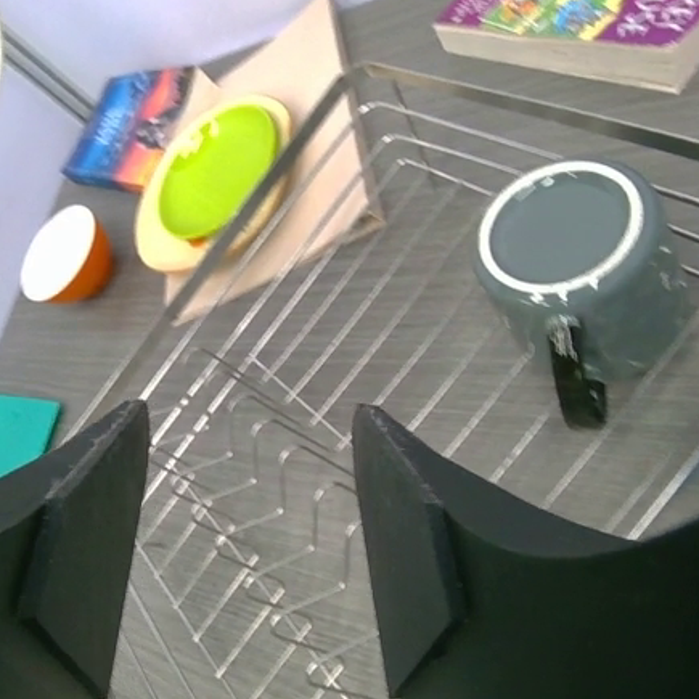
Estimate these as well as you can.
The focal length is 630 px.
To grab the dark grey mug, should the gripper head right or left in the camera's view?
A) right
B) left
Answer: A) right
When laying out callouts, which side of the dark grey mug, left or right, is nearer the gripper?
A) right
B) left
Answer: B) left
